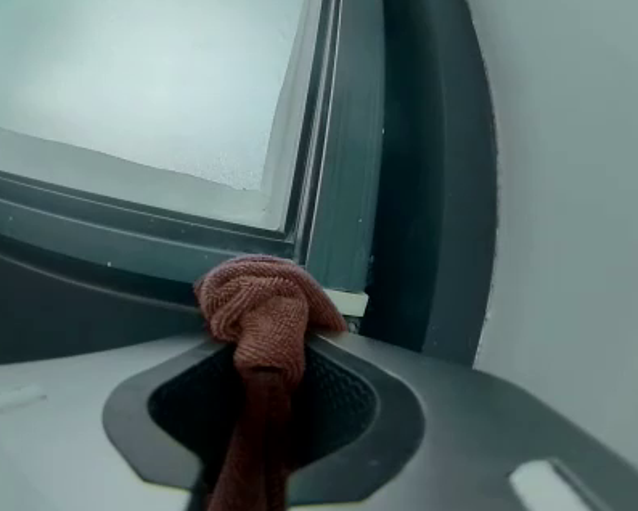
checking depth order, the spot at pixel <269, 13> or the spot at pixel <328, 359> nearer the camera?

The spot at pixel <328, 359>.

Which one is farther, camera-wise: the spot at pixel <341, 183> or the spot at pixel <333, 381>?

The spot at pixel <341, 183>.

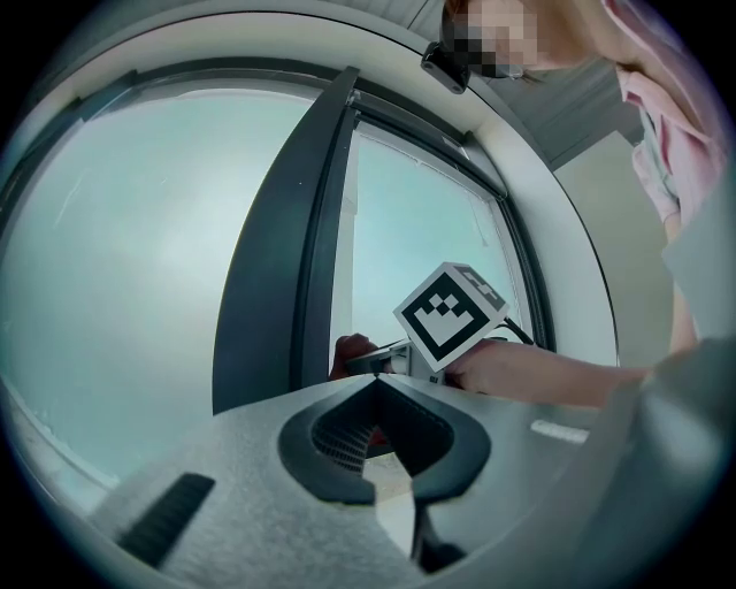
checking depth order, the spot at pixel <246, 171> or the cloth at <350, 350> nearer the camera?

The cloth at <350, 350>.

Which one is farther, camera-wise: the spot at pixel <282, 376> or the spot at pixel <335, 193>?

The spot at pixel <335, 193>.

